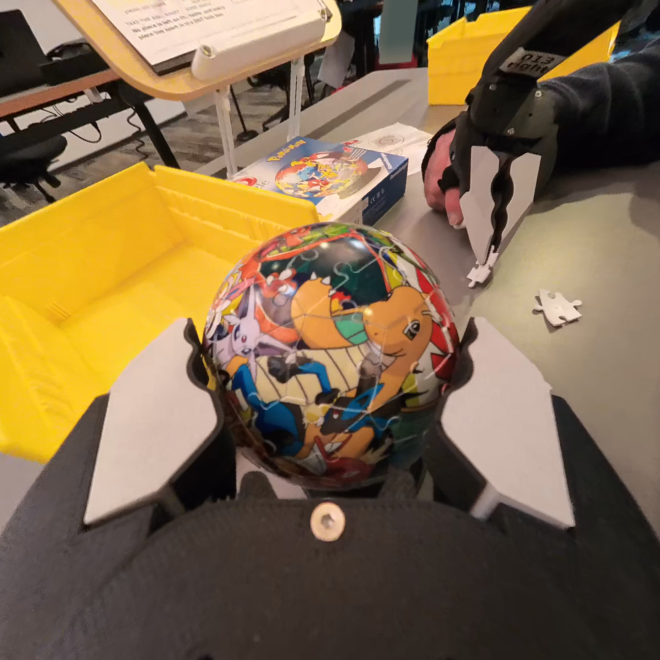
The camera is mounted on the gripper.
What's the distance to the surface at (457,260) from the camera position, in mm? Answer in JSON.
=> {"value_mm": 292}
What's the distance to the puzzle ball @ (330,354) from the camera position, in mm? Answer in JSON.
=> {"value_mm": 89}
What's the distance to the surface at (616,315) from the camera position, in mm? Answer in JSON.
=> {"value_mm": 222}
